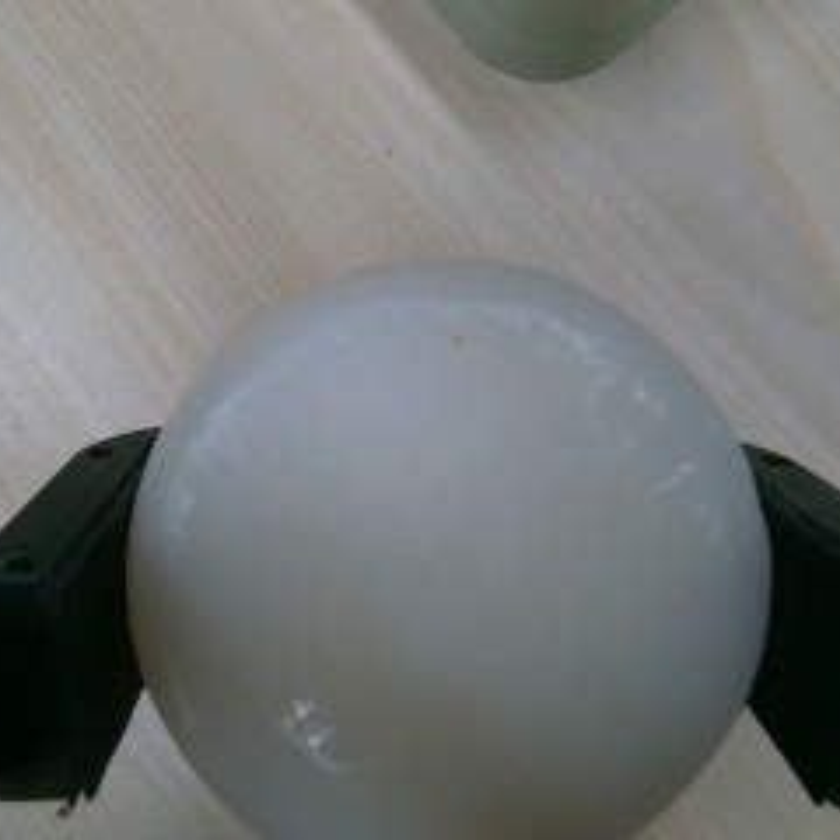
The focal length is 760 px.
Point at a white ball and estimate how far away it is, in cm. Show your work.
Pixel: (449, 551)
Edges: (131, 551), (764, 551)
Apparent size = 764 − 131 = 633 px
Physical size ≈ 6.4 cm
Distance from the camera = focal length × physical size ÷ apparent size = 760 × 6.4 ÷ 633 = 7.7 cm
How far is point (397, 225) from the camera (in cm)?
15.3
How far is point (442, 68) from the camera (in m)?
0.15
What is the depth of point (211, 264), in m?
0.15
